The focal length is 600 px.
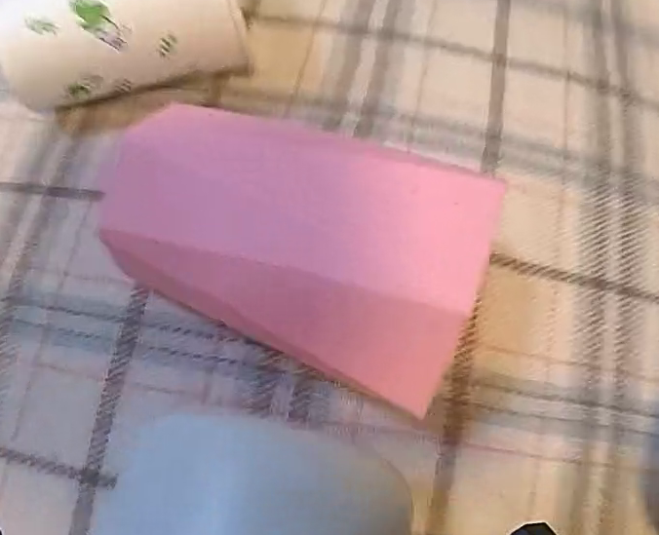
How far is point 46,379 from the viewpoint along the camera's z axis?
0.566ft

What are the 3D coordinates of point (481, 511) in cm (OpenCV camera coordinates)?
(4.8, 7.2, 16.7)

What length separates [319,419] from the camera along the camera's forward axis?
6.90 inches

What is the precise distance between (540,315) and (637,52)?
0.15 m

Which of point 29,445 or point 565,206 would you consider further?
point 565,206

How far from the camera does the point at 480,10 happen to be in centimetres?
24.6

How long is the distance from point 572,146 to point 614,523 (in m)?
0.14

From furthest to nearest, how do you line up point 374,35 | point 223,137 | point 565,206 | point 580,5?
point 580,5, point 374,35, point 565,206, point 223,137

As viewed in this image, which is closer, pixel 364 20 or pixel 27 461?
pixel 27 461

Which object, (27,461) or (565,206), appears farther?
(565,206)

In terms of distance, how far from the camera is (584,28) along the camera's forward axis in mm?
249

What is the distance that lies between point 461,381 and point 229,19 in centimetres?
13.3

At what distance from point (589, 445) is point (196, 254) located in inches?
5.37

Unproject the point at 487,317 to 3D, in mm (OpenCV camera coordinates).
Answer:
(52, 15, 191)

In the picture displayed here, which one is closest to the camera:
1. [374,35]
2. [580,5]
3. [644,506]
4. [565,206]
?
[644,506]

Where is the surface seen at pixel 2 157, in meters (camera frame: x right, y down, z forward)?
(-0.122, -0.046, 0.202)

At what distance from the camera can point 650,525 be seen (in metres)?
0.17

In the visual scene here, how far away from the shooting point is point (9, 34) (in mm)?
166

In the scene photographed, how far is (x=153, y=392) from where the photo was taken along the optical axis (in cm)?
17.4

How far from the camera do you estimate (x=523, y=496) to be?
0.17m

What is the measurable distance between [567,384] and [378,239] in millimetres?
96

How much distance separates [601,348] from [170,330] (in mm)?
144

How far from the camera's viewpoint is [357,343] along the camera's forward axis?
0.14 meters
